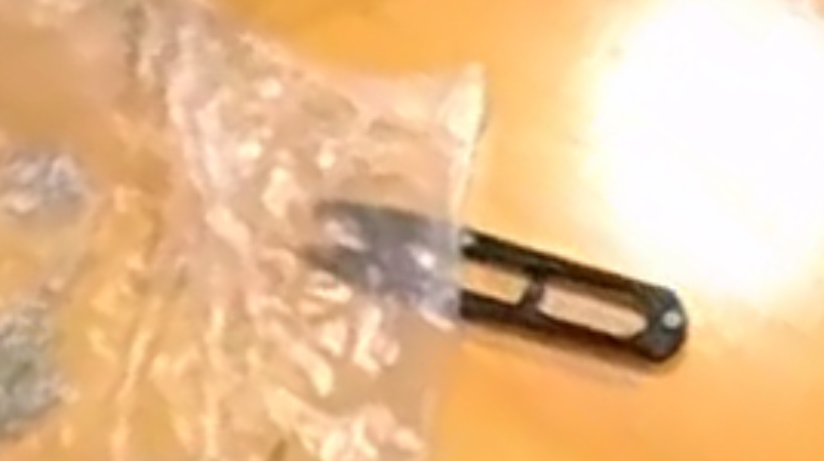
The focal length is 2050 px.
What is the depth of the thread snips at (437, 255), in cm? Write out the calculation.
Edge pixels: (318, 229), (687, 339)
True span ~ 9.9 cm
Span in the image = sqrt((687 - 318)**2 + (339 - 229)**2) = 385 px
Distance = focal length * true span / span in the image = 2050 * 9.9 / 385 = 52.7 cm
